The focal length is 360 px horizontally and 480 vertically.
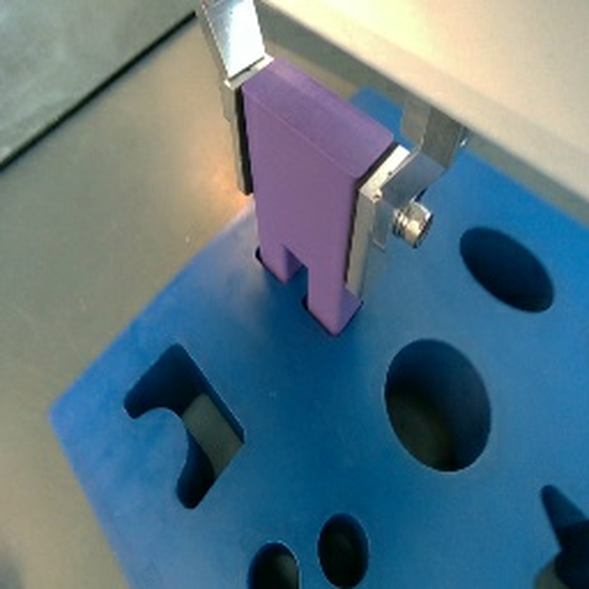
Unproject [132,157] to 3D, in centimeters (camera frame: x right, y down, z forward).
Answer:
(-12.8, -8.4, 29.4)

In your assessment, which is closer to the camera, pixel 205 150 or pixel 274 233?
pixel 274 233

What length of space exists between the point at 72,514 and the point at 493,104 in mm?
219

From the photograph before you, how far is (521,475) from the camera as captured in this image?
0.13 meters

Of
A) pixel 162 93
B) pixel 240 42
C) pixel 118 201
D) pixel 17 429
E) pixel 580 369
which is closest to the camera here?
pixel 240 42

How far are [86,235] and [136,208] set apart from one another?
0.04 metres

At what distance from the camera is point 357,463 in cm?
13.9

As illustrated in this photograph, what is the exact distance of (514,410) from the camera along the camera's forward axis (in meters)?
0.14

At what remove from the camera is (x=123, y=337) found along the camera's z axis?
167mm

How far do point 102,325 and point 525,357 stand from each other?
0.23m

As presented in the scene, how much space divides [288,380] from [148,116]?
250 mm

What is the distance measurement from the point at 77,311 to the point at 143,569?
15.2cm

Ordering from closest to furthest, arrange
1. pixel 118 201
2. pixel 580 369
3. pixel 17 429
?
pixel 580 369
pixel 17 429
pixel 118 201

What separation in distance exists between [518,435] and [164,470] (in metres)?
0.14

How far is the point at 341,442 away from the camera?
0.14m

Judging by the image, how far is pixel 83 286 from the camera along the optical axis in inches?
9.52

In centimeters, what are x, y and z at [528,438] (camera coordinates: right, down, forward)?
(9.4, 4.2, 14.0)

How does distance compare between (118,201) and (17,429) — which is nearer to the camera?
(17,429)

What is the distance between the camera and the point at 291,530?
0.13 meters

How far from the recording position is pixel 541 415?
14.3cm

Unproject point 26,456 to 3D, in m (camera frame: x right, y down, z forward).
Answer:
(-0.144, 0.067, 0.196)

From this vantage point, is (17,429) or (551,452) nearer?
(551,452)

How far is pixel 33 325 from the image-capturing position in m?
0.23
